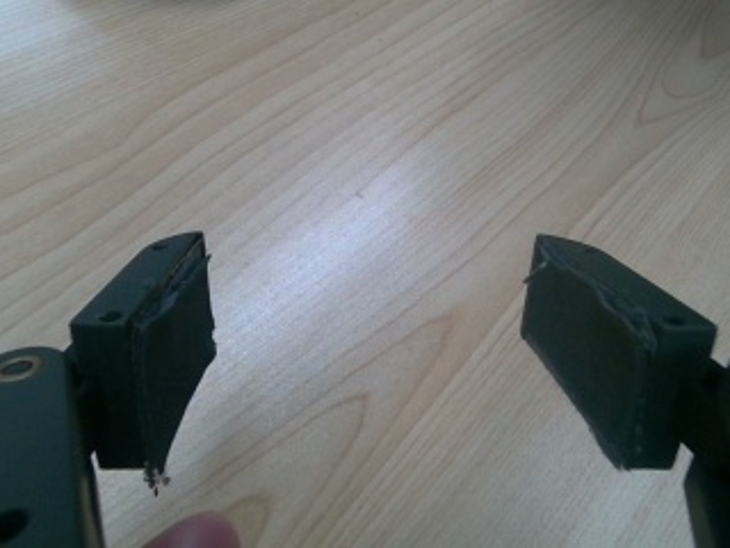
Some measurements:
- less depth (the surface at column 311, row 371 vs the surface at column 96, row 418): The surface at column 96, row 418.
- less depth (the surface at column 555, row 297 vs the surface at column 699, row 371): The surface at column 699, row 371.
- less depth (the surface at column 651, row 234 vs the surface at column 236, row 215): The surface at column 236, row 215.
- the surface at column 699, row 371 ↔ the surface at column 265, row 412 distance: 4 inches.
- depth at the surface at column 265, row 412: 6 inches.
